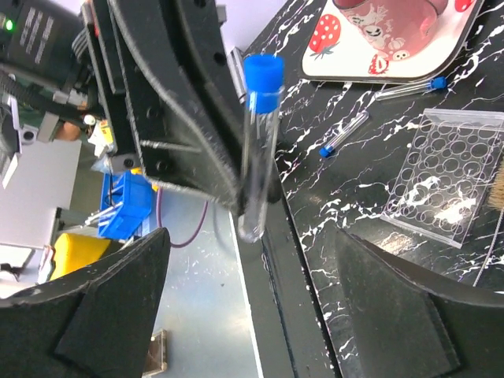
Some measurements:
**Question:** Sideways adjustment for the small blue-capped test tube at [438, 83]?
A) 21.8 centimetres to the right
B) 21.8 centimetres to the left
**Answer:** A

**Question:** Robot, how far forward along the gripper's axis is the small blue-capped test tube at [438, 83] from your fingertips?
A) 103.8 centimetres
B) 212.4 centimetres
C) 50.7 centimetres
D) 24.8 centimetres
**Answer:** D

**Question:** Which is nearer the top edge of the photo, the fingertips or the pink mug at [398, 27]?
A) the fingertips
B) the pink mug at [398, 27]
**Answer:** B

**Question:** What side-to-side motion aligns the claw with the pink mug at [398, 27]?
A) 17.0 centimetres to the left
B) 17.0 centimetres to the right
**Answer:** B

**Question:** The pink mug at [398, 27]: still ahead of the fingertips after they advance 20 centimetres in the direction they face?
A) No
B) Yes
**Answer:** B

